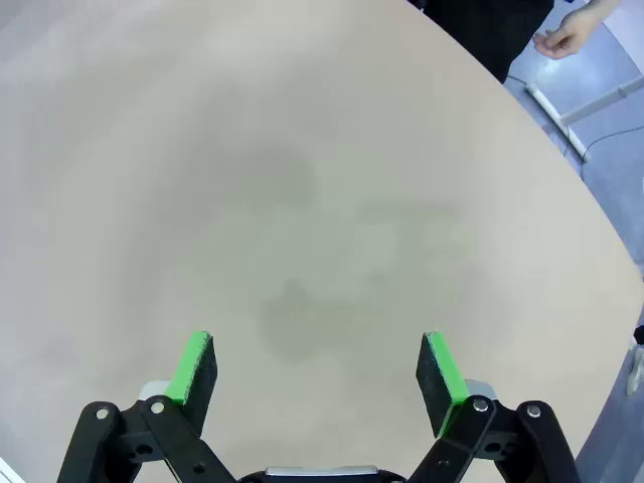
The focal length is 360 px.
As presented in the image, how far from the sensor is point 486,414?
0.086 metres

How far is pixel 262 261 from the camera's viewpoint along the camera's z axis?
0.254 meters

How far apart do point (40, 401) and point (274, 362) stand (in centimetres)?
19.4

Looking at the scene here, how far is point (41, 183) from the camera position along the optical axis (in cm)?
22.1

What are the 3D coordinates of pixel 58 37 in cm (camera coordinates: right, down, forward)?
(-24.9, -20.0, 23.3)

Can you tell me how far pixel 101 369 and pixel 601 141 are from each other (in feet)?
7.439

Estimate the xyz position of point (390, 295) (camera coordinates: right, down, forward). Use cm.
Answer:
(5.2, 3.5, 27.2)

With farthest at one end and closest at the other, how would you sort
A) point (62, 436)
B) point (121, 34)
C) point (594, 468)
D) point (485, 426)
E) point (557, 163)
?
1. point (594, 468)
2. point (557, 163)
3. point (121, 34)
4. point (62, 436)
5. point (485, 426)

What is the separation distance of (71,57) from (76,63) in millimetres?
11

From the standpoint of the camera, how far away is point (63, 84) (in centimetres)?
23.2

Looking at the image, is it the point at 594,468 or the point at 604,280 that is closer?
the point at 604,280

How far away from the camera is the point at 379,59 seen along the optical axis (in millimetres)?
296

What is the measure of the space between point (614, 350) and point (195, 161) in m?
0.498

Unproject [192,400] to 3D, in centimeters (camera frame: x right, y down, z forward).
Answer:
(-4.0, 4.7, 10.0)

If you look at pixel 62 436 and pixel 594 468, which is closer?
pixel 62 436

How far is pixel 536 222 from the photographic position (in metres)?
0.315

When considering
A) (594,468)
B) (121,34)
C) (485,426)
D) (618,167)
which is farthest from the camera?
(618,167)

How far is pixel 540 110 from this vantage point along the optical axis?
4.774ft

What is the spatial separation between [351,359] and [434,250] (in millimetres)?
109

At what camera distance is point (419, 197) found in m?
0.287

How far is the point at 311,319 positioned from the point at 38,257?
0.216 metres

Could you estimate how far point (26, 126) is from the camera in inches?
8.69

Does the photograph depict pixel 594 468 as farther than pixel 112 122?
Yes
